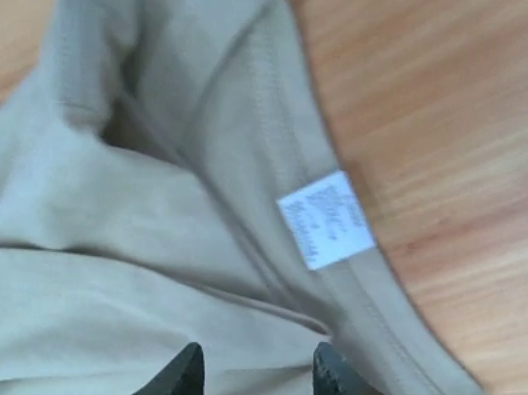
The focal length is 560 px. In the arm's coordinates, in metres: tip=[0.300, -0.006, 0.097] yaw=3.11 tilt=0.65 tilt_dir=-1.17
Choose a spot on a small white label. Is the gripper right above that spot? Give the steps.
Small white label: pixel (324, 216)
Going straight down, the gripper lands at: (323, 277)
Offset right in the picture ~ 0.001 m
Offset up in the picture ~ 0.026 m
Picture right, in the arm's axes = (cos(yaw), sin(yaw)) = (cos(3.11), sin(3.11)) = (-1.000, 0.032)
Picture up, in the arm's axes = (-sin(yaw), cos(yaw)) = (-0.032, -1.000)
Move = offset right * picture right + offset up * picture up = 0.001 * (-1.000, 0.032) + 0.026 * (-0.032, -1.000) = (-0.002, -0.026) m
New position = tip + move = (0.300, -0.006) + (-0.002, -0.026) = (0.298, -0.032) m
Length of the move = sqrt((-0.002)**2 + (-0.026)**2) = 0.026 m
Lined up (within 0.02 m)? 0.026 >= 0.02, so no
